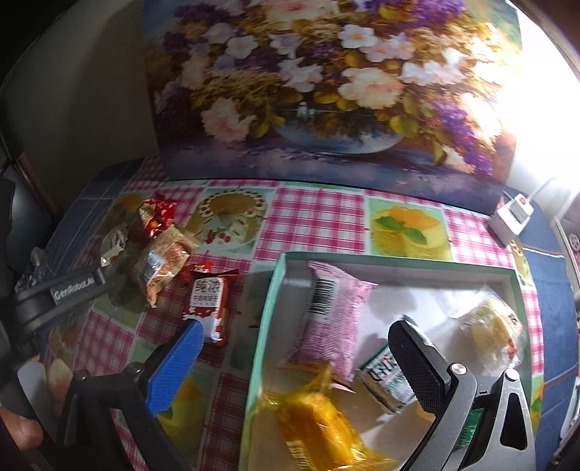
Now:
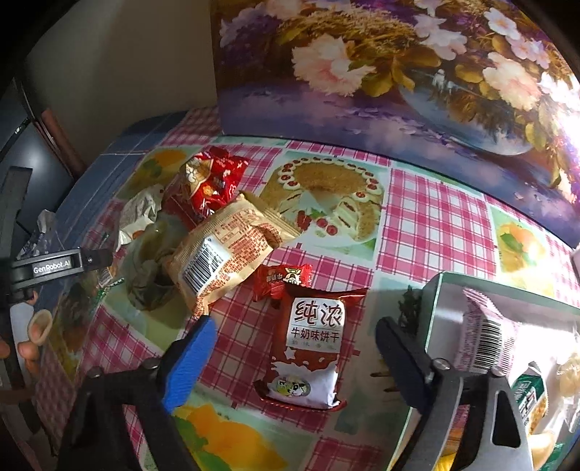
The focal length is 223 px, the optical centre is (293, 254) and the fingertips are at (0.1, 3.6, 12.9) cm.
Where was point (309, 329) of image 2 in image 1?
[202, 295]
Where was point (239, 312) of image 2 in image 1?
[173, 296]
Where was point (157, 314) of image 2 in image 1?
[128, 306]
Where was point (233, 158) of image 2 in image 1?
[167, 201]
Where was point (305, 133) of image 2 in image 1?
[219, 172]
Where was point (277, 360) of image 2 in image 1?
[185, 314]
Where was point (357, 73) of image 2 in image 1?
[244, 122]
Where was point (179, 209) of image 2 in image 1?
[139, 238]
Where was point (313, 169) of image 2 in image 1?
[221, 200]
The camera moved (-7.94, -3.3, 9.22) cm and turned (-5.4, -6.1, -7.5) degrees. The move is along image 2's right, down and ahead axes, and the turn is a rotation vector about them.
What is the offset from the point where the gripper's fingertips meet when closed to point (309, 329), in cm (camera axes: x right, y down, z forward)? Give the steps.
Same point in image 1: (202, 295)
Lens distortion: too large to triangulate
Estimated depth ≈ 12.2 cm
Right of the camera ≈ 0.9 cm
Down from the camera ≈ 4.3 cm
Offset = (right, down, depth) - fingertips = (0.9, 4.3, 12.2) - (0.1, 3.6, 12.9) = (0.8, 0.7, -0.7) cm
Between the fingers? yes
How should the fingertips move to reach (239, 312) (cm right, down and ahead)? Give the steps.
Same point in image 1: (173, 296)
Lens distortion: noticeable, but triangulation still works here
Corrected for the turn = (173, 296) rotated by (5.4, 6.1, 7.5) degrees = (200, 260)
Shift in y = 260 - 312 = -52 px
Pixels from centre = 260 - 254 = 6 px
Depth = (focal length * move down - pixels from centre * move ahead) / shift = (223 * (-3.3) - 6 * 9.22) / (-52) = (-735.9 - 55.32) / (-52) = -791.22 / (-52) = 15.2 cm
Right of the camera ≈ -3.9 cm
Down from the camera ≈ 4.1 cm
Offset = (right, down, depth) - fingertips = (-3.9, 4.1, 15.2) - (0.1, 3.6, 12.9) = (-4.0, 0.5, 2.3) cm
Between the fingers? no
